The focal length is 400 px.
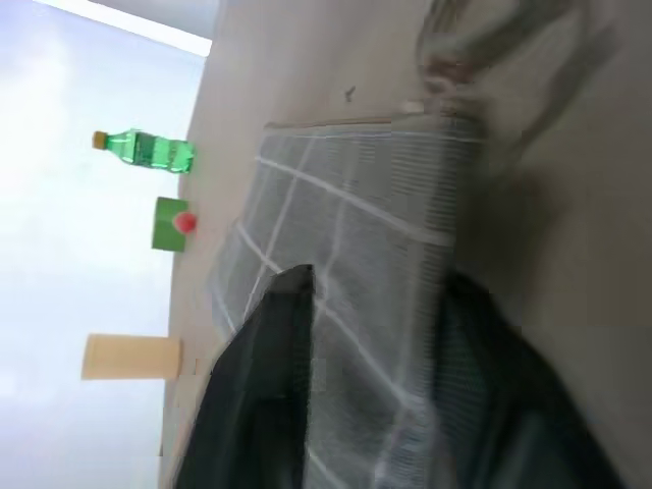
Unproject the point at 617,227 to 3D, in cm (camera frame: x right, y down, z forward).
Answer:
(5.2, -0.3, 7.2)

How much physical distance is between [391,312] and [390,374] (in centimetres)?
1.3

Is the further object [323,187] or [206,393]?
[323,187]

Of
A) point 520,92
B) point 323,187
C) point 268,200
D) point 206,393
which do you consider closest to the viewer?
point 206,393

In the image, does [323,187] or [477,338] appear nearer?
[477,338]

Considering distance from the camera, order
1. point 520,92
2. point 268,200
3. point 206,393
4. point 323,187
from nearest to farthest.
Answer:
1. point 206,393
2. point 520,92
3. point 323,187
4. point 268,200

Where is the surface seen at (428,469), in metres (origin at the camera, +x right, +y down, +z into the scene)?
(0.020, 0.046, 0.082)

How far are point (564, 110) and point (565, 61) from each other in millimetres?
11

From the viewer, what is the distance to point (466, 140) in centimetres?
8.4

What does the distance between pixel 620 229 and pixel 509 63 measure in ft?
0.15

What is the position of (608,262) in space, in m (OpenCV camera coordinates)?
(0.051, 0.003, 0.073)

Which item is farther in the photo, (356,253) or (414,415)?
(356,253)

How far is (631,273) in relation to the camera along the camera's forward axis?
7.0cm

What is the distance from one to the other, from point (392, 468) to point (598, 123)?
0.08m

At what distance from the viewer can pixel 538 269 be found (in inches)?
3.21

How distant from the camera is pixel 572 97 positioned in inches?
3.24

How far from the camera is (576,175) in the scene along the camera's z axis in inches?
3.14

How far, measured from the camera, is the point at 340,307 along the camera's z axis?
0.11m

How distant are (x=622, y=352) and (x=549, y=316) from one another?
0.01 meters

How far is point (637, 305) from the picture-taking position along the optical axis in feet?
0.23

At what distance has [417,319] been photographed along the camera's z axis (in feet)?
0.27

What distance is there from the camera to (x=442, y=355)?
0.07 m

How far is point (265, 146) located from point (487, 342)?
0.631ft
